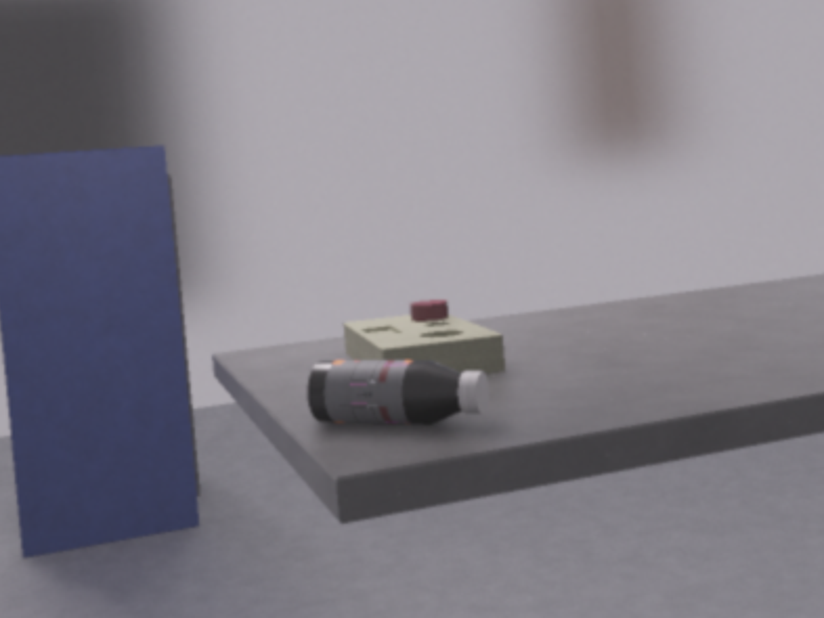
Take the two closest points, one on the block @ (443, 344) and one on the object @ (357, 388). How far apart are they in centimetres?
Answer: 10.2
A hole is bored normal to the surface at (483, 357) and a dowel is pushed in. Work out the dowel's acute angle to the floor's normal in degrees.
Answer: 90
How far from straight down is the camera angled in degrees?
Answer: 83
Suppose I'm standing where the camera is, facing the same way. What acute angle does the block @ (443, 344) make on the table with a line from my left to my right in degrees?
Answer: 76
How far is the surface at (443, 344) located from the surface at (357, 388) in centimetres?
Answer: 18.2
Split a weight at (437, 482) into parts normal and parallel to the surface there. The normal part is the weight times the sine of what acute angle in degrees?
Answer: 0
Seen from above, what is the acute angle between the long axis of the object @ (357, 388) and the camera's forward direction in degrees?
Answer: 67
